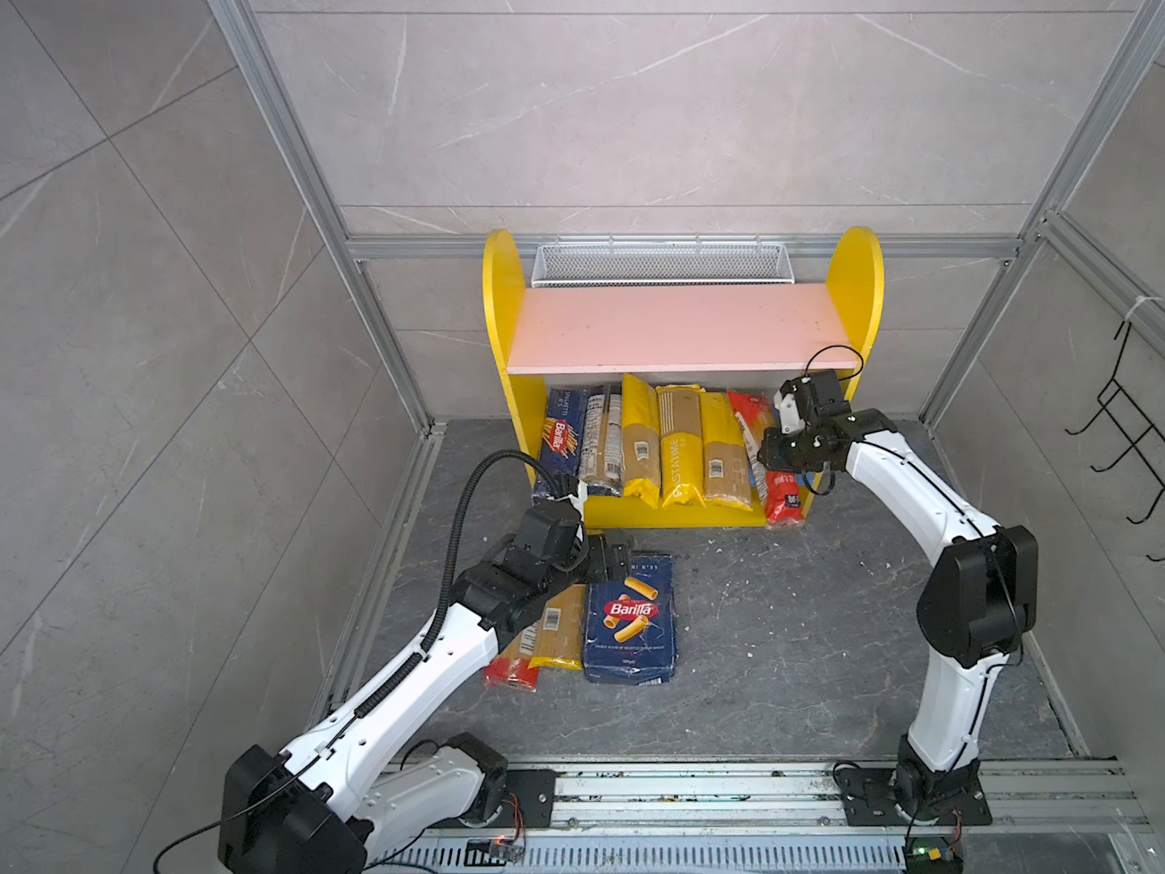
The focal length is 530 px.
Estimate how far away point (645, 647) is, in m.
0.83
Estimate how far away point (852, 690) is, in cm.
84.9
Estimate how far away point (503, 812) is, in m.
0.73
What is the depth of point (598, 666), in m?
0.80
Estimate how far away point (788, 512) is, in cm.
83.8
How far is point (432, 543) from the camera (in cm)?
102.2
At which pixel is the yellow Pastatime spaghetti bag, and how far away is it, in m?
(681, 408), 1.023 m
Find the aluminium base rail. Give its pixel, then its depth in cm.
(603, 805), 76.0 cm
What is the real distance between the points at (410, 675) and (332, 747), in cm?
7.3
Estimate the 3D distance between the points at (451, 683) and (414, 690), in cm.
4.1
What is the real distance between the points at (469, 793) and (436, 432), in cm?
82.1
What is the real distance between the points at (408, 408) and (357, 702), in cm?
88.7
